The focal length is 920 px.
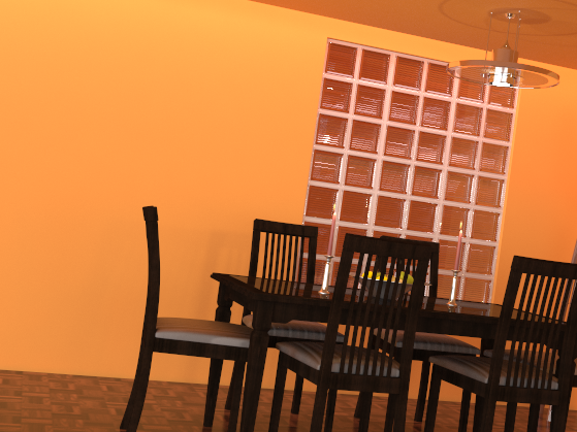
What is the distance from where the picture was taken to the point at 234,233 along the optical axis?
14.2 feet

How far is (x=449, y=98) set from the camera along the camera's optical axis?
4631mm

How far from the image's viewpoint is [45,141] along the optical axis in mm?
4089

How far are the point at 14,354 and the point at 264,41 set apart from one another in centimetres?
181

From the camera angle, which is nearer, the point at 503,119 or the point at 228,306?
the point at 228,306

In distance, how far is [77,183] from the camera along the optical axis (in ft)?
13.6

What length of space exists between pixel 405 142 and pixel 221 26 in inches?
42.4

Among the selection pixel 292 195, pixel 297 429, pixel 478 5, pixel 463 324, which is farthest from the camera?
pixel 292 195

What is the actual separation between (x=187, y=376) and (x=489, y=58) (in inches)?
86.5

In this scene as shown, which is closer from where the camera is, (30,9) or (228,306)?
(228,306)

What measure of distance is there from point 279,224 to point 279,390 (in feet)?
3.14

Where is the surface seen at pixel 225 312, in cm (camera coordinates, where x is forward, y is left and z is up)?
(348, 24, -37)

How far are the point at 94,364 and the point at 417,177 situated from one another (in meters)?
1.79

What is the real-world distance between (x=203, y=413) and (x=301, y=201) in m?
1.19

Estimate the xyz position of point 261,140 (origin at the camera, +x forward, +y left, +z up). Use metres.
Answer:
(4.35, 0.13, 0.36)

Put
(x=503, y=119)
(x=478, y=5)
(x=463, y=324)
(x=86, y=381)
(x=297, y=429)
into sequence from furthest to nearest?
1. (x=503, y=119)
2. (x=86, y=381)
3. (x=297, y=429)
4. (x=478, y=5)
5. (x=463, y=324)

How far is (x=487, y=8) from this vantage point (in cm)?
343

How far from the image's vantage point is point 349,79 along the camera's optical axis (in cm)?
448

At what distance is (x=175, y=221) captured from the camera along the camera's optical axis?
426cm

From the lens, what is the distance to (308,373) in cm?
288

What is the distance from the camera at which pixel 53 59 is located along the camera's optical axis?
161 inches

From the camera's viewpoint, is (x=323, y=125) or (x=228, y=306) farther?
(x=323, y=125)

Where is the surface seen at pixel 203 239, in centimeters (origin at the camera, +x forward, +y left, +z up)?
(429, 39, -11)
